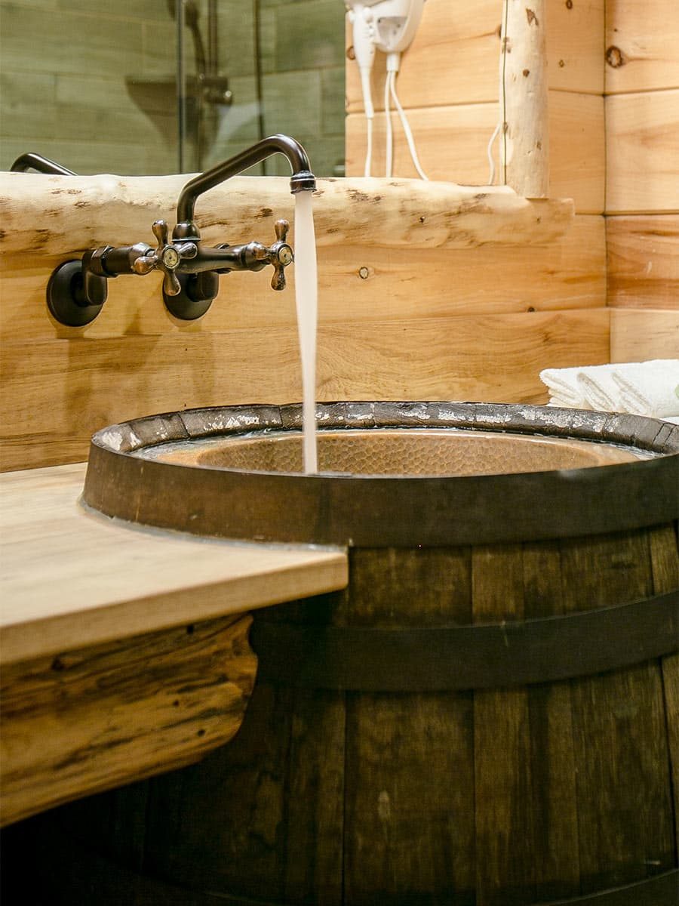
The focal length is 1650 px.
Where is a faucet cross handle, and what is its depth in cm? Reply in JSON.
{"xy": [166, 257], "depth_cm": 147.0}
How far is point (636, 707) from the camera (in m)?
1.25
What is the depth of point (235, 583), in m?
1.15
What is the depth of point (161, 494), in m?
1.27
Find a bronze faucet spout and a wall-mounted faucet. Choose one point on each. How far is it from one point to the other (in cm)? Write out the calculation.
Bronze faucet spout: at (236, 167), depth: about 147.0 cm
Wall-mounted faucet: at (182, 249), depth: about 148.4 cm
Gap across the image: about 8.6 cm
Depth gap = 148.4 - 147.0 = 1.4 cm
Straight-line distance = sqrt(gap across the image^2 + depth gap^2) = sqrt(8.6^2 + 1.4^2) = 8.7 cm
